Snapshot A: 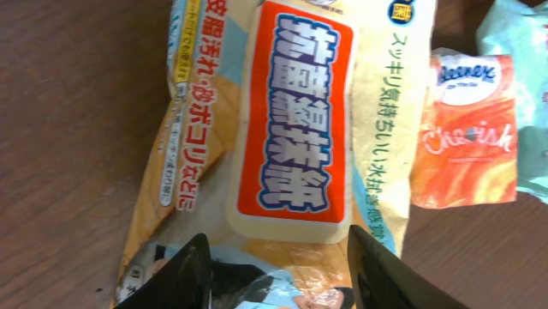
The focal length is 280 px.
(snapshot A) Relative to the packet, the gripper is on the left.
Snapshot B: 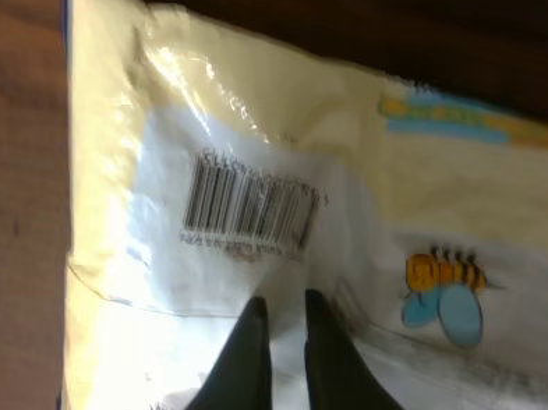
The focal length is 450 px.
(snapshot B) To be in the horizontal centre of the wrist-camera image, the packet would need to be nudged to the left.
